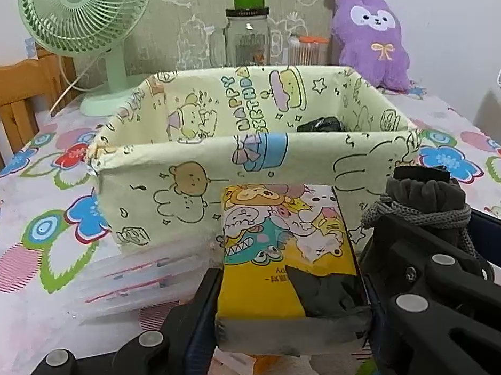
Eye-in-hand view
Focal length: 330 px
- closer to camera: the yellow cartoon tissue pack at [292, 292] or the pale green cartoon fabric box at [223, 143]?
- The yellow cartoon tissue pack
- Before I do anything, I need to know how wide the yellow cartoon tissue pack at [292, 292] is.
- 43 millimeters
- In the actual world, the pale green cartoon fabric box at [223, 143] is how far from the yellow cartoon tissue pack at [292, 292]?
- 93 millimeters
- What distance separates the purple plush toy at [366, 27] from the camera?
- 528 millimeters
